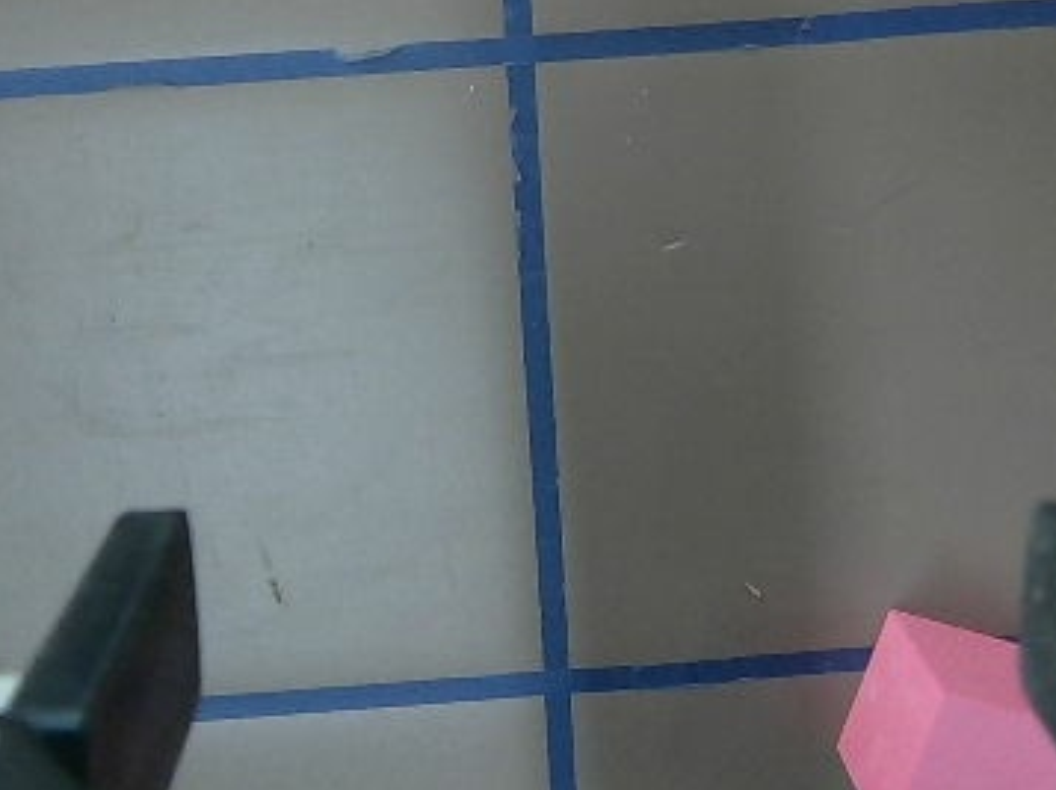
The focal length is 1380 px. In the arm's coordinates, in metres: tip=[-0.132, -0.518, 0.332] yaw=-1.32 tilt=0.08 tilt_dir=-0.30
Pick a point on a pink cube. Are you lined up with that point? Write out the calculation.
Pink cube: at (948, 753)
Where the gripper would land: (526, 178)
Offset right in the image ≈ 0.136 m
Offset up in the image ≈ -0.187 m
Image right, in the arm's axes = (cos(yaw), sin(yaw)) = (cos(-1.32), sin(-1.32)) = (0.248, -0.969)
Image up, in the arm's axes = (-sin(yaw), cos(yaw)) = (0.969, 0.248)
Move = offset right · image right + offset up · image up = 0.136 · (0.248, -0.969) + (-0.187) · (0.969, 0.248) = (-0.147, -0.178) m
New position = tip + move = (-0.132, -0.518) + (-0.147, -0.178) = (-0.279, -0.696) m
Length of the move = √((-0.147)² + (-0.178)²) = 0.231 m
Lined up (within 0.02 m)? 0.231 ≥ 0.02, so no
